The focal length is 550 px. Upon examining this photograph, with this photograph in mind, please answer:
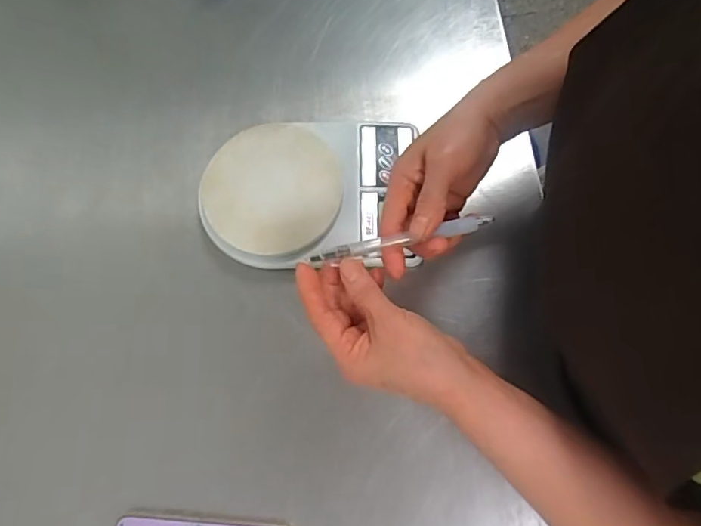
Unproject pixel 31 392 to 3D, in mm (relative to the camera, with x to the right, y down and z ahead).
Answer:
(-486, 197, 893)

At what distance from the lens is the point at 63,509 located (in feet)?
2.95

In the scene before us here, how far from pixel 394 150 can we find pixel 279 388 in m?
0.27

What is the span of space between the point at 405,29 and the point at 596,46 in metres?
0.33

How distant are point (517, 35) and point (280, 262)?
1.24m

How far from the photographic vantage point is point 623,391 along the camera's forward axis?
0.939 ft

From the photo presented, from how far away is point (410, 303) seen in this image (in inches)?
21.17

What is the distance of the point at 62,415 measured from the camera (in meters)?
0.93

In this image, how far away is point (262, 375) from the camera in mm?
554

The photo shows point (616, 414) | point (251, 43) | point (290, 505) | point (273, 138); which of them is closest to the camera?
point (616, 414)

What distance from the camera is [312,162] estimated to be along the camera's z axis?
1.813ft

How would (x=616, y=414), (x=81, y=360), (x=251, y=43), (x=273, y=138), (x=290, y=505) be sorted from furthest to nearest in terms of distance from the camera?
(x=81, y=360)
(x=251, y=43)
(x=273, y=138)
(x=290, y=505)
(x=616, y=414)

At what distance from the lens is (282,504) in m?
0.51

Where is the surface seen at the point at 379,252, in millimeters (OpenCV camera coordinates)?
(23, -8, 409)

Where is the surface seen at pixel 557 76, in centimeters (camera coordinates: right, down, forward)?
(15.9, -14.2, 40.0)

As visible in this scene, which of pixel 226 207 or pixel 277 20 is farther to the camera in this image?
pixel 277 20

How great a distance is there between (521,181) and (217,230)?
31.2cm

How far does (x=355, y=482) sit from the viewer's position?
1.661 feet

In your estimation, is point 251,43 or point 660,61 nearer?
point 660,61

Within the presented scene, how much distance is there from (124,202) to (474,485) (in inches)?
32.08

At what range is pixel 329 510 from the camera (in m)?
0.50

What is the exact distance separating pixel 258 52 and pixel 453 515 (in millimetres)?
533

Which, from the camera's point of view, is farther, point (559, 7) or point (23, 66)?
point (559, 7)
